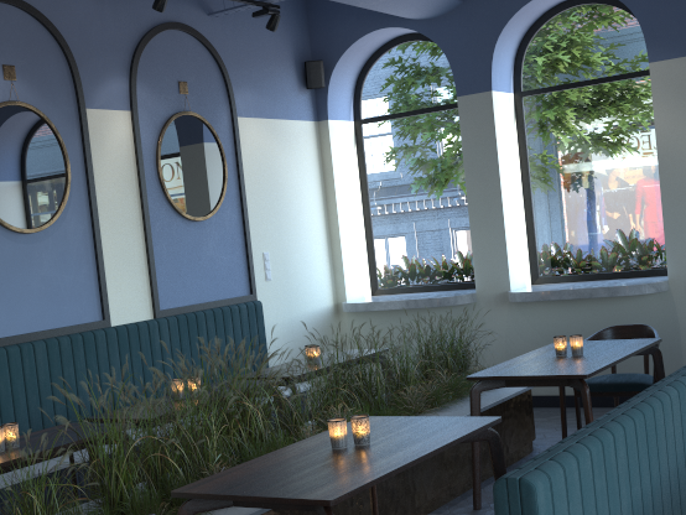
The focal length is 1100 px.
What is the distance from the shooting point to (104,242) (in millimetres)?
7634

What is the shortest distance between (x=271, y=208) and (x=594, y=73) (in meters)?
2.93

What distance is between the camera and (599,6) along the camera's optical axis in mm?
9329

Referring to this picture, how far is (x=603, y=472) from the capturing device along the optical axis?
3.28 meters

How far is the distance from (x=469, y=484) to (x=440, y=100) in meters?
4.44

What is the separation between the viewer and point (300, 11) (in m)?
10.1

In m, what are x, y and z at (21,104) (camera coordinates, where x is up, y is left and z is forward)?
(0.99, 2.08, 7.04)

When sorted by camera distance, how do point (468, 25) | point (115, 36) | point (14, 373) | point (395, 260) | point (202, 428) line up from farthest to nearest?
point (395, 260) > point (468, 25) > point (115, 36) > point (14, 373) > point (202, 428)

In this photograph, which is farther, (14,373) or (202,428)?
(14,373)

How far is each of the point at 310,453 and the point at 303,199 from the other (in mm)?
5642

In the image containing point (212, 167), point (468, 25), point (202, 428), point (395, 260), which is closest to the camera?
point (202, 428)

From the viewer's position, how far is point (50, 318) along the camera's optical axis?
7.13m

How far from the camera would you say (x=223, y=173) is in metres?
8.87

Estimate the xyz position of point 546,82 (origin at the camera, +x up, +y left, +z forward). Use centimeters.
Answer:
(150, -174, 960)

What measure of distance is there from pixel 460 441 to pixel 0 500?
2.87 metres

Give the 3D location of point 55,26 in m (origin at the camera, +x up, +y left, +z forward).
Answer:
(1.56, 1.94, 7.36)

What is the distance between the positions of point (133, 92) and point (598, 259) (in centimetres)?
417

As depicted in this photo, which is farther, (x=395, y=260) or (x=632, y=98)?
(x=395, y=260)

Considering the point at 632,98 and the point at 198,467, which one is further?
the point at 632,98

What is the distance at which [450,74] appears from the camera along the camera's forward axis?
10055mm

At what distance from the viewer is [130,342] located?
7.67 m

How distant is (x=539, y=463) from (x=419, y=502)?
318cm

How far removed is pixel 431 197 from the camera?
10.2 m
